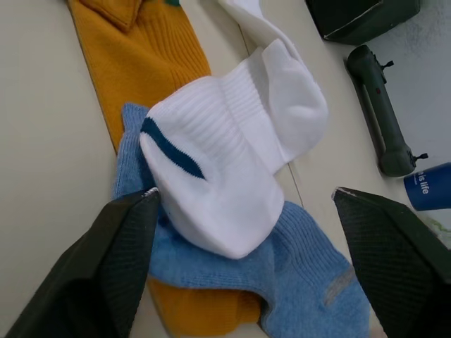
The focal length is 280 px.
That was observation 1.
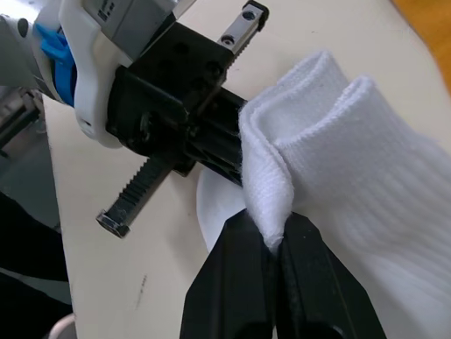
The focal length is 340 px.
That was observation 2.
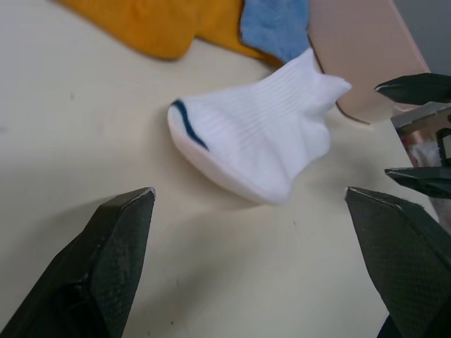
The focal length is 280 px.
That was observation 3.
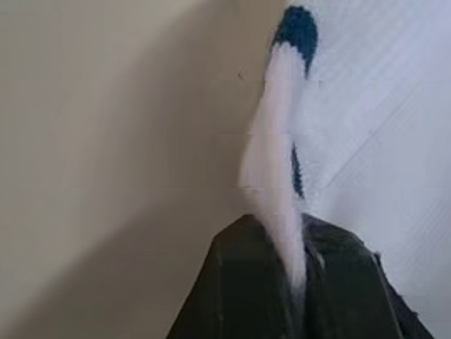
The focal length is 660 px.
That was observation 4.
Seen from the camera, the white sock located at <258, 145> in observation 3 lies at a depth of 0.174m.
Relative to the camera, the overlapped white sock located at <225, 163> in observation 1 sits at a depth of 0.126m.
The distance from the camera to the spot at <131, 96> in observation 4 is 0.099m.
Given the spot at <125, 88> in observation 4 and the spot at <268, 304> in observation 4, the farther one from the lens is the spot at <125, 88> in observation 4.
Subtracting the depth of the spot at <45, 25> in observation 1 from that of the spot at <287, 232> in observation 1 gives 0.036m.
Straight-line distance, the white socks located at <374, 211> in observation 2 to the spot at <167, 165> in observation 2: 0.087m.
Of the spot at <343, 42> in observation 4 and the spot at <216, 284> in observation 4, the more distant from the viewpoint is the spot at <343, 42> in observation 4.
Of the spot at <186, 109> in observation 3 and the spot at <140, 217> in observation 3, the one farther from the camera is the spot at <186, 109> in observation 3.
